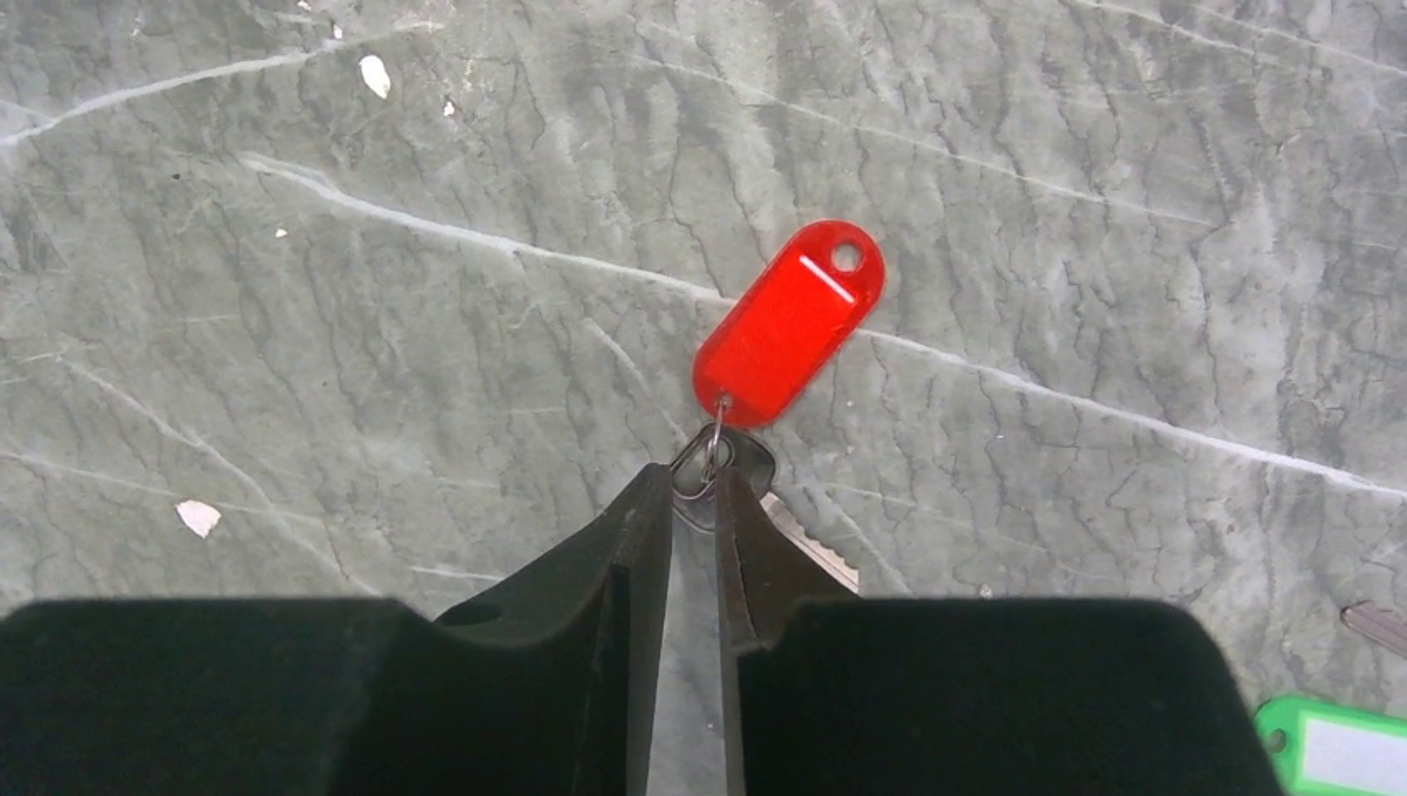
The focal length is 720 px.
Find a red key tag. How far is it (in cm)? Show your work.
Pixel: (790, 325)
Edges: (711, 415), (866, 233)
Size in the image = √((866 - 711)² + (415 - 233)²) = 239 px
True size ≈ 4.9 cm
Depth = focal length × true size / size in the image = 720 × 4.9 / 239 = 14.8 cm
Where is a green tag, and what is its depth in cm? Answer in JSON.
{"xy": [1338, 747], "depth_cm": 17.1}
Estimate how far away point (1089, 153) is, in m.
0.144
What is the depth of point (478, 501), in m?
0.162
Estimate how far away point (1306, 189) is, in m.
0.146
